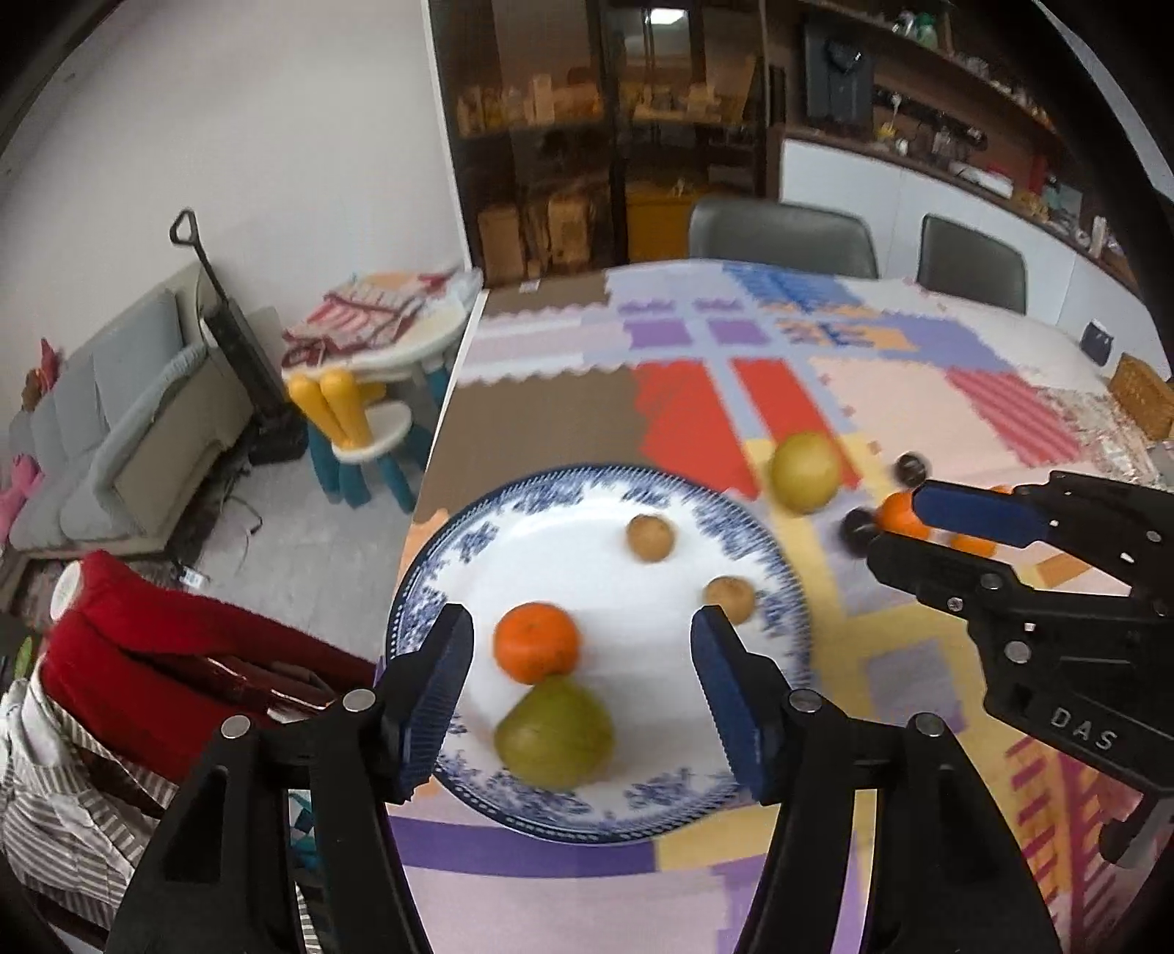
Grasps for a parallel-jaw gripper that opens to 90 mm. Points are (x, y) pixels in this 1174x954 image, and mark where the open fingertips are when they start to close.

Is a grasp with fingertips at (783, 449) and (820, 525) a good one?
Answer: Yes

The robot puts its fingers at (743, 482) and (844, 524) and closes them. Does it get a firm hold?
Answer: No

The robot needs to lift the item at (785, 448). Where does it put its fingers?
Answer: [[751, 466], [849, 505]]

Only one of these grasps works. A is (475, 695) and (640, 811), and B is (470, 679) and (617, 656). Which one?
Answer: A

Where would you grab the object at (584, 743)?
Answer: [[475, 756], [636, 734]]

